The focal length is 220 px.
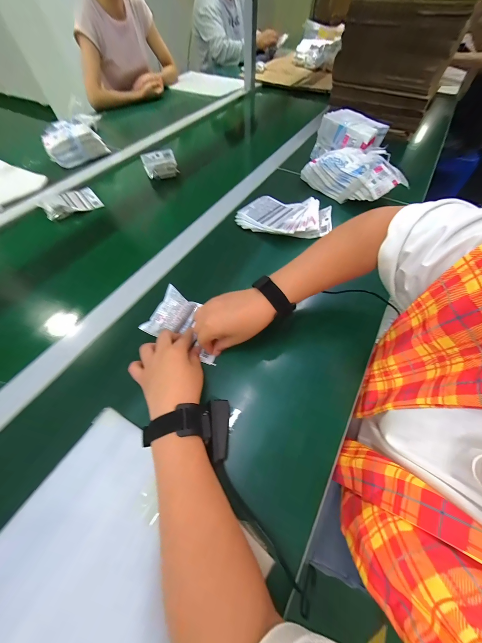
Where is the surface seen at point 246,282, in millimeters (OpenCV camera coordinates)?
(15, -116, 657)

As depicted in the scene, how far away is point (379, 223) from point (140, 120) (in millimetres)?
1302

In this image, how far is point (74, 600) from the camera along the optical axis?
1.419 feet

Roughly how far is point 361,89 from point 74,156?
92.1 cm

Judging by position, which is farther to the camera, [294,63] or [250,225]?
[294,63]

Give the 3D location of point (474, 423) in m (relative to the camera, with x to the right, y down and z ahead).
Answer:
(0.193, 0.085, 0.182)

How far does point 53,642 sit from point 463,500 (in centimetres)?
67.8

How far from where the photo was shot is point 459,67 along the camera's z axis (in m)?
1.011

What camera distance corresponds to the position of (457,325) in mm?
215

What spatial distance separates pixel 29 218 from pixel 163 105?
96.0 centimetres

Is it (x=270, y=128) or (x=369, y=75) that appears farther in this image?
(x=270, y=128)

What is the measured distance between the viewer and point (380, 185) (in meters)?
0.509

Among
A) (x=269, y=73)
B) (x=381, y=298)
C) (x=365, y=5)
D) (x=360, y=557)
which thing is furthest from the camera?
(x=269, y=73)

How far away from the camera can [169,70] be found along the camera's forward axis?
1079 millimetres

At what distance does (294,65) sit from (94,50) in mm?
1038

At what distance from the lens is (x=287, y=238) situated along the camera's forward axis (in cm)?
50.4

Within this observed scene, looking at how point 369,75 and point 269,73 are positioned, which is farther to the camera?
point 269,73

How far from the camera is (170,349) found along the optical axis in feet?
1.020

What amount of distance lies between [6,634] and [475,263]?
83.0 centimetres

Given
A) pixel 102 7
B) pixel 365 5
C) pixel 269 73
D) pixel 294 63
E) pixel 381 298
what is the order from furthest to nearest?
pixel 294 63
pixel 269 73
pixel 102 7
pixel 365 5
pixel 381 298

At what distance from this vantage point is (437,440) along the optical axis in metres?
0.200

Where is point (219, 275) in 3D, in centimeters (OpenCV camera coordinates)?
(-6.5, -13.8, 65.4)

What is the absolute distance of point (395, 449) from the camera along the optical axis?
23.1 centimetres
